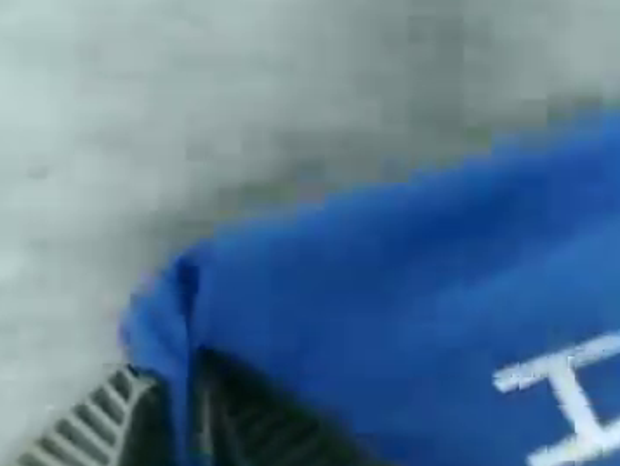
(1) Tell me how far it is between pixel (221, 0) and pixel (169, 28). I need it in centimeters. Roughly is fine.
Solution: 1
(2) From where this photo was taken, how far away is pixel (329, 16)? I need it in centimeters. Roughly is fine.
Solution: 13
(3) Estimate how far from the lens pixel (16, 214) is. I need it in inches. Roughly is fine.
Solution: 5
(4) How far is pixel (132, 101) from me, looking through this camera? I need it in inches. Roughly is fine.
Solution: 5
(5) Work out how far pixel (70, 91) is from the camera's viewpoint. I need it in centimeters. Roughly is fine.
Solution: 13
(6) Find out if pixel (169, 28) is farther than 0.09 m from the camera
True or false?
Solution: True
